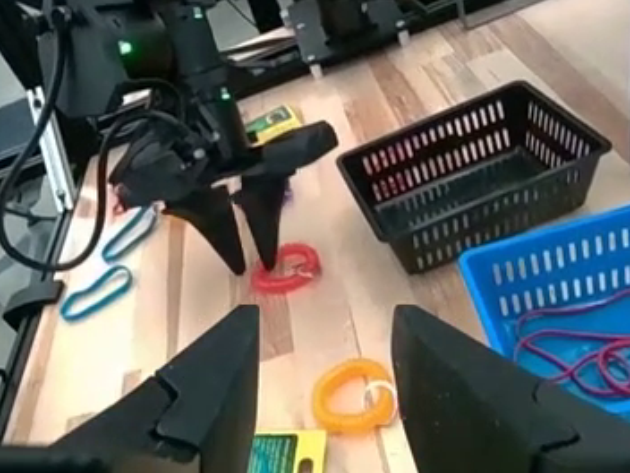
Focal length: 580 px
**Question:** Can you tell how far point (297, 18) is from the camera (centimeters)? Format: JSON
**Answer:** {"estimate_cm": 72.6}

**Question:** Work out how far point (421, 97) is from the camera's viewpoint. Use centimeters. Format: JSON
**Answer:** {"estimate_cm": 58.5}

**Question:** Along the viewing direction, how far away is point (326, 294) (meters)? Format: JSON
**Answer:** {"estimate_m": 0.427}

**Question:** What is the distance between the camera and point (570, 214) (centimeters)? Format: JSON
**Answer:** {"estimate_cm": 41.1}

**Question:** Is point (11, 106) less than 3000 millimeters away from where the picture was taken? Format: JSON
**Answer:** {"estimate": true}

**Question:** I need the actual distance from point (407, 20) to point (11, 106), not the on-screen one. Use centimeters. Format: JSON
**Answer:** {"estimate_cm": 171.1}

